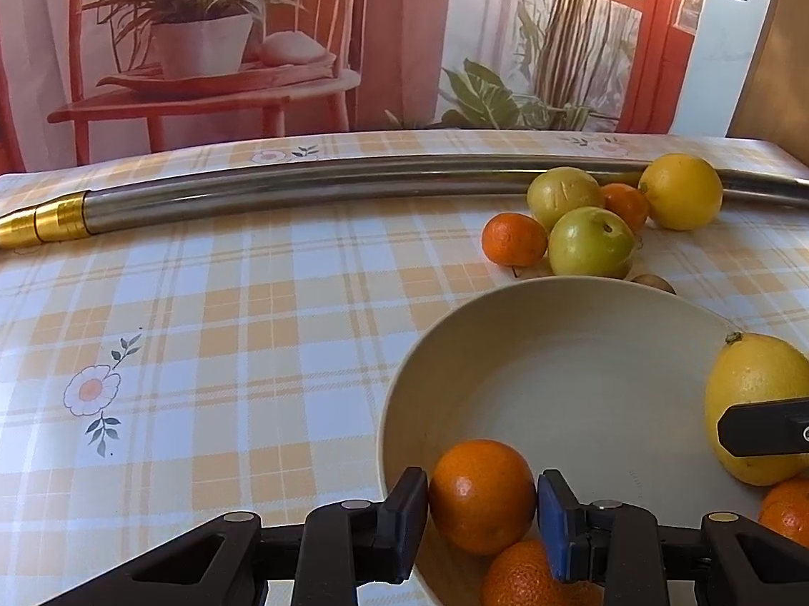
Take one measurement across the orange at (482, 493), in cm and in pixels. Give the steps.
Real span ≈ 3.4 cm
Opposite edges: (482, 439), (482, 555)
Apparent span = 555 - 439 = 116 px
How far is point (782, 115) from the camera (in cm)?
59.7
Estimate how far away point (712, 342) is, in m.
0.249
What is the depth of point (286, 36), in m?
0.578
